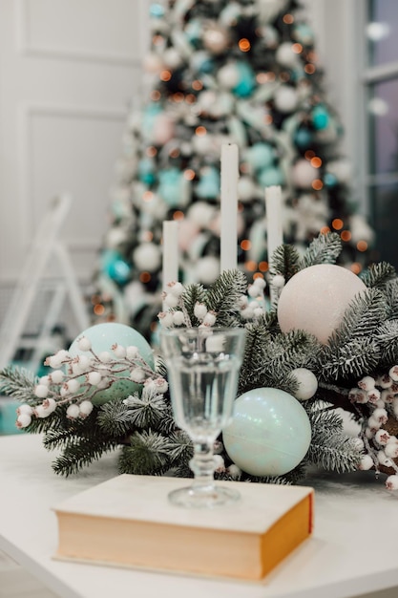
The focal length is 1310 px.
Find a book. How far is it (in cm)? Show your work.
Pixel: (183, 531)
Opposite edges: (59, 525), (311, 529)
Span in pixels = sqrt((311 - 59)^2 + (529 - 525)^2) = 252 px
True span: about 20.5 cm
Distance from the camera = focal length * true span / span in pixels = 1310 * 20.5 / 252 = 106.6 cm
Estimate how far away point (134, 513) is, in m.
1.078
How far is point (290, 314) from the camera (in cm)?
135.7
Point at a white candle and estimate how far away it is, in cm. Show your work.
Pixel: (229, 207)
Opposite edges: (228, 269), (229, 144)
Span in pixels = sqrt((229 - 228)^2 + (269 - 144)^2) = 125 px
True span: about 13.4 cm
Distance from the camera = focal length * true span / span in pixels = 1310 * 13.4 / 125 = 140.4 cm
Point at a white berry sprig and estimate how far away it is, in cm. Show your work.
Pixel: (87, 380)
Opposite edges: (18, 407), (144, 361)
Span in pixels = sqrt((144 - 18)^2 + (407 - 361)^2) = 134 px
True span: about 13.3 cm
Distance from the camera = focal length * true span / span in pixels = 1310 * 13.3 / 134 = 130.0 cm
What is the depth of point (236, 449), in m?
1.245
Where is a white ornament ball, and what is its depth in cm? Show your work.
Pixel: (318, 299)
Opposite edges: (280, 326), (355, 274)
Span in pixels = sqrt((355 - 280)^2 + (326 - 274)^2) = 91 px
True span: about 9.4 cm
Distance from the camera = focal length * true span / span in pixels = 1310 * 9.4 / 91 = 135.3 cm
